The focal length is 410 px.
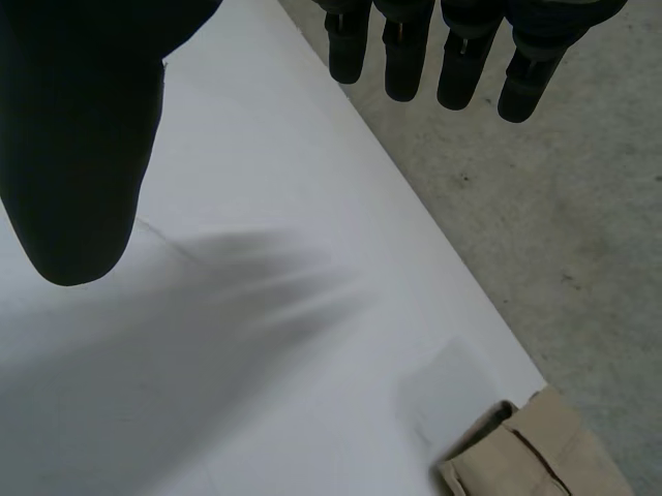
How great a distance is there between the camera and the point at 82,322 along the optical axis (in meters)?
0.163

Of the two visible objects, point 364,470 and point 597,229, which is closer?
point 364,470

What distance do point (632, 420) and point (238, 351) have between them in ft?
1.950

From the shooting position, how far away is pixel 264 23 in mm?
601

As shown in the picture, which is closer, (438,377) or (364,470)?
(364,470)

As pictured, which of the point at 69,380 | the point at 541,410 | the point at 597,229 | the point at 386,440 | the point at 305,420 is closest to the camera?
the point at 69,380

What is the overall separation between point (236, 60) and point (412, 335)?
333mm

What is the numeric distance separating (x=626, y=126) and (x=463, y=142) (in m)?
0.205

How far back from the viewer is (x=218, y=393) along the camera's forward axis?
19.0cm

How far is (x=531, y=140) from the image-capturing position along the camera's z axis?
57.9 centimetres

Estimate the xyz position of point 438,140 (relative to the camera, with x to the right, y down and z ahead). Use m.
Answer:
(0.176, -0.166, 0.647)

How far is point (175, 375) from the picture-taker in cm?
17.9

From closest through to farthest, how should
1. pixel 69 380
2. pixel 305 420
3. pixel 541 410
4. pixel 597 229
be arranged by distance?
pixel 69 380
pixel 305 420
pixel 541 410
pixel 597 229

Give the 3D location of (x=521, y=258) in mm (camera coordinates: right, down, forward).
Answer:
(286, 21, 599)

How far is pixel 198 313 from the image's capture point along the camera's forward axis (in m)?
0.207

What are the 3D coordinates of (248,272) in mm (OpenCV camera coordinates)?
(-49, 17, 253)

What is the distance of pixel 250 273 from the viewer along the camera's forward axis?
0.254m

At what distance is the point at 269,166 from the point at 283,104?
0.462 feet

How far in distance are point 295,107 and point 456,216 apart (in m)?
0.314

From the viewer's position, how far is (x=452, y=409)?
13.23 inches

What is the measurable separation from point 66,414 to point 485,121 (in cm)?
62.0

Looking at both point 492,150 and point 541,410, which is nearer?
point 541,410

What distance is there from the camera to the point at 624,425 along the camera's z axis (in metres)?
0.550
